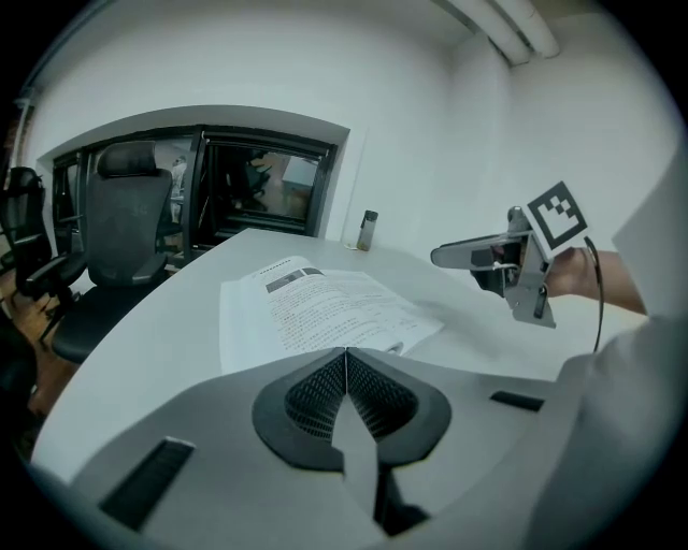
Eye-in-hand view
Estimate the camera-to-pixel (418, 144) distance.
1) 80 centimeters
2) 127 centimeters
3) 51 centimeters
1)
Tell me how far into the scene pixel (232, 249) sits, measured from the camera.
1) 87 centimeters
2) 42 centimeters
2)
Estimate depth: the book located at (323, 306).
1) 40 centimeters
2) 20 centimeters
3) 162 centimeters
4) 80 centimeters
2)
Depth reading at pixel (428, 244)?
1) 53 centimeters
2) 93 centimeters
2)
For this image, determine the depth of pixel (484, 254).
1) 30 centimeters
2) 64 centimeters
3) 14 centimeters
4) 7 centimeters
3)
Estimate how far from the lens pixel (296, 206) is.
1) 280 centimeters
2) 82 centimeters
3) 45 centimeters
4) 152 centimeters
4)
